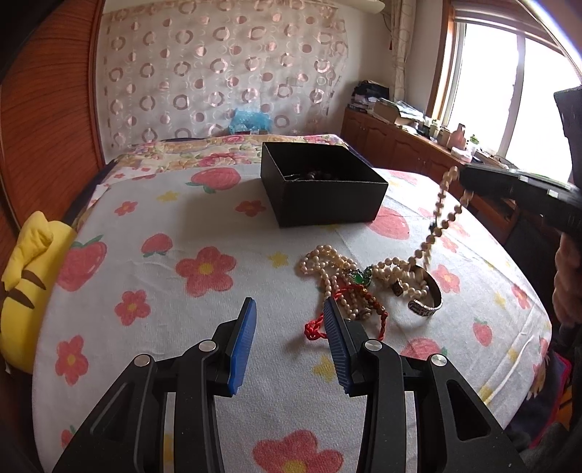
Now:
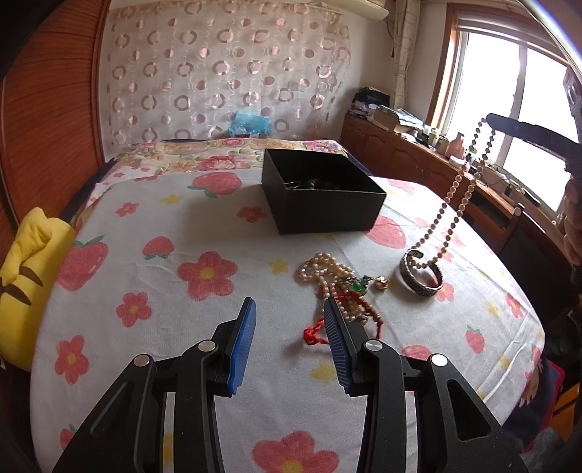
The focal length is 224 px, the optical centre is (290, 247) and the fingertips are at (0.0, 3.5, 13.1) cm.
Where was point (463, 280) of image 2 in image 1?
[469, 271]
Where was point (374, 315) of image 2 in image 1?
[378, 308]
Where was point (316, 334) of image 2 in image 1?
[318, 329]
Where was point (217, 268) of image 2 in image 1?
[216, 264]
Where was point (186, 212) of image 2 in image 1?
[184, 208]
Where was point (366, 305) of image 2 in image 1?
[369, 297]
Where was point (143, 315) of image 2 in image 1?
[141, 313]
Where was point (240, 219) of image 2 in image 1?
[240, 213]
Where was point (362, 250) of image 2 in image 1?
[364, 241]
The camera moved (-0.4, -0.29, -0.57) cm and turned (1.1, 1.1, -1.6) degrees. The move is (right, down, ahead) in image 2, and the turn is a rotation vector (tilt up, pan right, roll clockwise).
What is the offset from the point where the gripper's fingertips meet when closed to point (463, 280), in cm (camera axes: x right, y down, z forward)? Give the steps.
Match in image 1: (469, 271)
Lens distortion: too large to triangulate
Depth ≈ 23.8 cm
Right of the camera ≈ 23.8 cm
Down from the camera ≈ 4.6 cm
Offset = (right, down, depth) − fingertips = (23.8, 4.6, 23.8) − (0.0, 3.5, 13.1) = (23.8, 1.1, 10.7) cm
Between the fingers? no
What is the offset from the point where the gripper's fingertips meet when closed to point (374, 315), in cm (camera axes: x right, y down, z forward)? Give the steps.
Match in image 1: (378, 308)
Lens distortion: small
With the camera's turn undone = (378, 308) rotated by (-1.1, -1.1, 1.6) degrees = (372, 315)
Shift in x = 372 − 374 = -2 px, too small to triangulate
Depth ≈ 17.4 cm
Right of the camera ≈ 7.1 cm
Down from the camera ≈ 5.7 cm
Offset = (right, down, depth) − fingertips = (7.1, 5.7, 17.4) − (0.0, 3.5, 13.1) = (7.1, 2.2, 4.3) cm
Between the fingers? no
